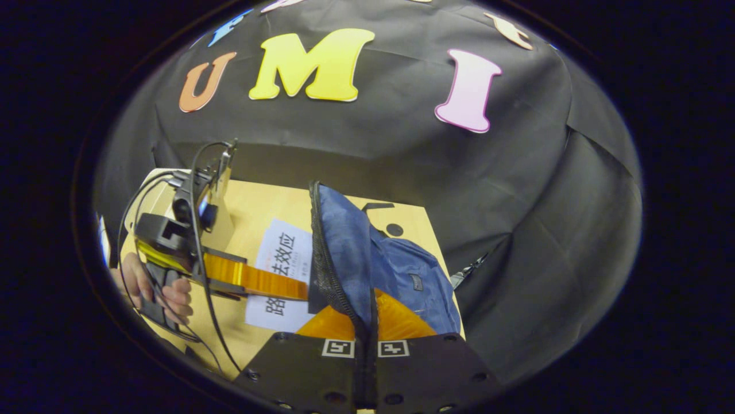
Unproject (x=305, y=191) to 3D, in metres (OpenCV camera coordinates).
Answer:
(-0.214, -0.141, 0.660)

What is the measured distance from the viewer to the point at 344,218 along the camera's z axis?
14.7 cm

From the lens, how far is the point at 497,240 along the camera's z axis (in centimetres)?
70.9

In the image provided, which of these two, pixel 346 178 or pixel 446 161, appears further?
pixel 346 178

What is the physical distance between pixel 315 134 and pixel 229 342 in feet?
2.113

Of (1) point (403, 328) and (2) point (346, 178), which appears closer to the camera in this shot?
(1) point (403, 328)

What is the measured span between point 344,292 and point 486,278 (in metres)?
0.943

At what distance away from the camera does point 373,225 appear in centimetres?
59.2

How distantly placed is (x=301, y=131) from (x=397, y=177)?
346 mm

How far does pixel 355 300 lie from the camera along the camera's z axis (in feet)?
0.382

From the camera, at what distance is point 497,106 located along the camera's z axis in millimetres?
335

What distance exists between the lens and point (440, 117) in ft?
1.345

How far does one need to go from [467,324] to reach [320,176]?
109.4cm

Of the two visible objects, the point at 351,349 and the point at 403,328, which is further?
the point at 403,328

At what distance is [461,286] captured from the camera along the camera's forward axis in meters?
0.960

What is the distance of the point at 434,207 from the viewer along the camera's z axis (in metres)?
0.695

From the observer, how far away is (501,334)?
543mm

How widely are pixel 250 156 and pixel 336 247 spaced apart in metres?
0.631

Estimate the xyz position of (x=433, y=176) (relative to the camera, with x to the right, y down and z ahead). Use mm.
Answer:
(230, -182, 582)

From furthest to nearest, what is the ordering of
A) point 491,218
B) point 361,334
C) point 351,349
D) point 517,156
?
point 491,218 → point 517,156 → point 361,334 → point 351,349

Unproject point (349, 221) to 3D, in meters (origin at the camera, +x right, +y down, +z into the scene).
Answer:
(-0.011, -0.004, 0.148)

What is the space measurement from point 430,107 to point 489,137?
0.694 feet

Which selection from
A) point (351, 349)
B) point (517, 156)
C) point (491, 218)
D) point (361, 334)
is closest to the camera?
point (351, 349)
